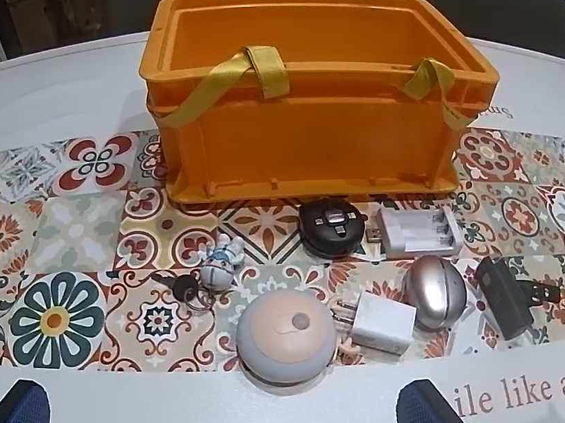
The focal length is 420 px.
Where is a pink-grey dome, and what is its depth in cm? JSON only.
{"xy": [283, 340], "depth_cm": 28.2}
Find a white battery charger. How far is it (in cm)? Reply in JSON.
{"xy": [421, 230], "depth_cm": 35.8}
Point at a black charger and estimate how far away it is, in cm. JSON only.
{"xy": [507, 296], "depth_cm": 28.9}
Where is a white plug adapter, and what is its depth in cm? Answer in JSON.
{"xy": [383, 330], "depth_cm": 28.9}
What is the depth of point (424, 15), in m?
0.359
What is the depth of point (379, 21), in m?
0.393
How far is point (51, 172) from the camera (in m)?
0.451
